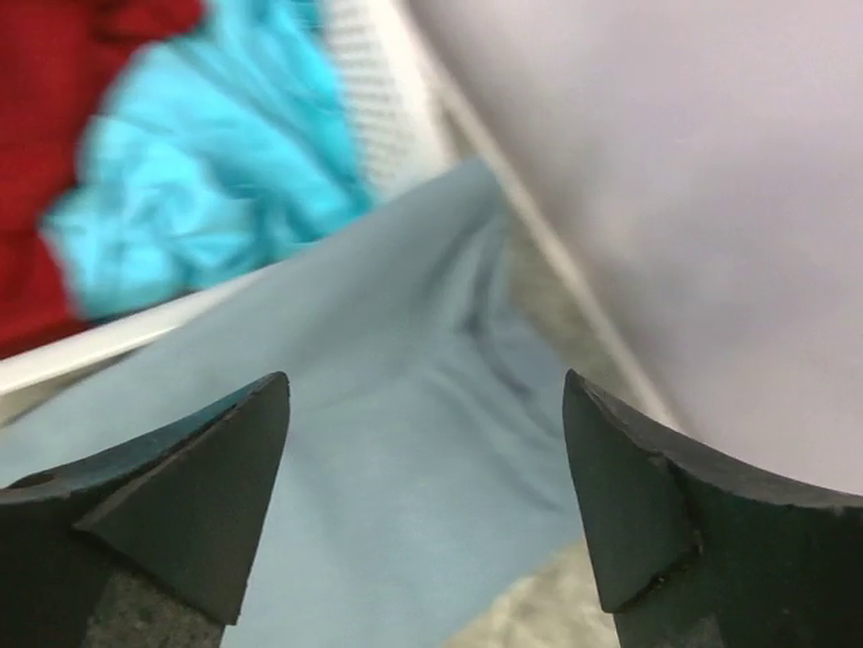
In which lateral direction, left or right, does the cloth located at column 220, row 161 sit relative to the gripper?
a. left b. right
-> a. left
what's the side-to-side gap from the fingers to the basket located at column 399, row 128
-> 0.7in to the left.
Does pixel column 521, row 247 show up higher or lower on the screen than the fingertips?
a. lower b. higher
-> b. higher
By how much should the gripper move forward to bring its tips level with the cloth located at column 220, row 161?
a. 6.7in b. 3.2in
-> a. 6.7in
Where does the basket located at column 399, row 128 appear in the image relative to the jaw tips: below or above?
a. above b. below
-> a. above
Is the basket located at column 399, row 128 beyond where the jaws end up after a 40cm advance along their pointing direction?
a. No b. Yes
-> a. No
